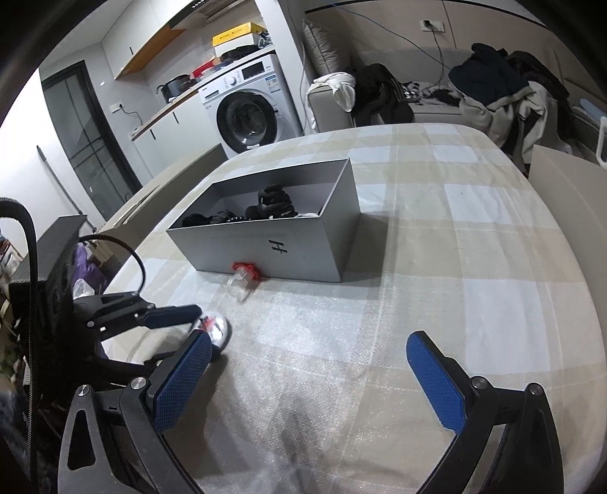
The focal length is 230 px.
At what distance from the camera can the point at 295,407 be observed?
12.7 centimetres

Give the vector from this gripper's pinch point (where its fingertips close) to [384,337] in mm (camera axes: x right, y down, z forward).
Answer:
(48, 12, 15)

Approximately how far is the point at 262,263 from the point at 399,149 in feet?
1.01

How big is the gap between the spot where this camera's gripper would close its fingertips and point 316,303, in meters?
0.05

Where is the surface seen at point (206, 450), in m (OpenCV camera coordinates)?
(-0.073, 0.130, 0.112)

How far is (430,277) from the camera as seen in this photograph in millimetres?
165

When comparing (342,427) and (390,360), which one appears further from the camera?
(390,360)

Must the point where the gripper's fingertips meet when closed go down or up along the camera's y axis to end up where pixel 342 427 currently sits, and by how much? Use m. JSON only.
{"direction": "down", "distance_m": 0.058}

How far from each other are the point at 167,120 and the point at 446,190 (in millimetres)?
2158

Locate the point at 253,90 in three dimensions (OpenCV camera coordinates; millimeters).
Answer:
(-341, -1040, 1090)

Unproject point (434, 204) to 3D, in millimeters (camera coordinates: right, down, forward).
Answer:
(135, -65, 223)

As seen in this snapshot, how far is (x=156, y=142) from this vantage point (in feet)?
5.38

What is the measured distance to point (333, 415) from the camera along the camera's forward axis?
118mm

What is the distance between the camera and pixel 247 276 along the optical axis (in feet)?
0.69

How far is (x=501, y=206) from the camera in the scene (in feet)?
0.62

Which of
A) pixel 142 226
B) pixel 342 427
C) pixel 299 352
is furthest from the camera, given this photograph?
pixel 142 226

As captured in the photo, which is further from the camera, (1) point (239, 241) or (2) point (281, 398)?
(1) point (239, 241)

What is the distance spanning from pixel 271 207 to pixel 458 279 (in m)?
0.18

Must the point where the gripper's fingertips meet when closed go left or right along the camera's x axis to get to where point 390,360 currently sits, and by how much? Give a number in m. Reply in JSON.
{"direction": "right", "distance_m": 0.049}

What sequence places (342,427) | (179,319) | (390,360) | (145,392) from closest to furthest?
(145,392), (342,427), (390,360), (179,319)

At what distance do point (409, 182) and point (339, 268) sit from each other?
0.554 ft

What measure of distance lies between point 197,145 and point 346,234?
6.385 feet

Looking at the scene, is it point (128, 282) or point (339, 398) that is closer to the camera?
point (339, 398)

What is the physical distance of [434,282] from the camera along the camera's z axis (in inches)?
6.30

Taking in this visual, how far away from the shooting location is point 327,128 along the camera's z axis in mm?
1035

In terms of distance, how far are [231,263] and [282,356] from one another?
0.11 meters

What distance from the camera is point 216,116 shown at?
49.64 inches
